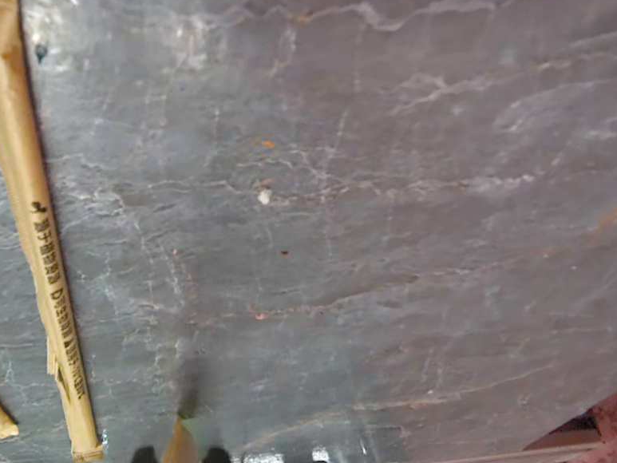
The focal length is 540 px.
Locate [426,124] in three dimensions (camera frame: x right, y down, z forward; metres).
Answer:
(0.028, -0.026, 0.147)

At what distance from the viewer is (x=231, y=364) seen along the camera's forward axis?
0.228 meters

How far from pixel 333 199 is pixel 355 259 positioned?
3.4 centimetres

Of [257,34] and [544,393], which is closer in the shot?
[257,34]

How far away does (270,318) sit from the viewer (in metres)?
0.205

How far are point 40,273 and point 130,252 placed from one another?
1.02 inches

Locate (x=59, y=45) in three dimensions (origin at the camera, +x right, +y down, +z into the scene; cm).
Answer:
(-4.9, -3.4, 9.6)

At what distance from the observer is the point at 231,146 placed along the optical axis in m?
0.131

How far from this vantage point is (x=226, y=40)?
108 mm

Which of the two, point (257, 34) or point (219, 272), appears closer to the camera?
point (257, 34)

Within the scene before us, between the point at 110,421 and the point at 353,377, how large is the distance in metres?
0.115

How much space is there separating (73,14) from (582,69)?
4.84 inches

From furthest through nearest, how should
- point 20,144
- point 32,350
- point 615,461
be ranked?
point 615,461, point 32,350, point 20,144

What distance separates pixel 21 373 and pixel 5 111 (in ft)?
0.416

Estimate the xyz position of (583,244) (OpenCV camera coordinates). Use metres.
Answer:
(0.095, 0.003, 0.223)

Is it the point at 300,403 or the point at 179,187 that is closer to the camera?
the point at 179,187

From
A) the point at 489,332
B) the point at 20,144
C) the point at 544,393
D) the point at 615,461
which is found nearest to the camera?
the point at 20,144

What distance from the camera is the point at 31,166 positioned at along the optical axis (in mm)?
110

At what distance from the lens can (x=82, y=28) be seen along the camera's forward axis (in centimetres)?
9.5

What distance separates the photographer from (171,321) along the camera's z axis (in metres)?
0.188

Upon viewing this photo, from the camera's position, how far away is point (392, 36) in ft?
0.396

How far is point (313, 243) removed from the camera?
175 millimetres

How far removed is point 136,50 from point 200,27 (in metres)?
0.014
